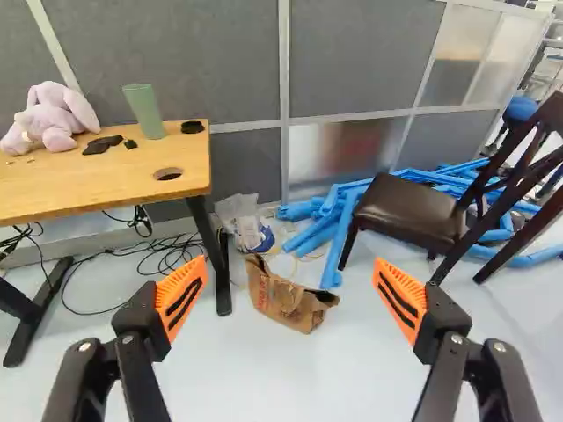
Question: At what distance from the camera does the green cup at (145, 110) appear? Reply in plain English.
Answer: In camera coordinates, the green cup at (145, 110) has a depth of 702 mm.

Question: Say the depth of the plush toy at (54, 119). Reply in plain English.
Answer: The plush toy at (54, 119) sits 676 mm from the camera.

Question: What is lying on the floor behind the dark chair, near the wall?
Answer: A pile of blue tubes

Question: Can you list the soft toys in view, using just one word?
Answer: Bunny

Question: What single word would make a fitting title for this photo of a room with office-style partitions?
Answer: Workspace

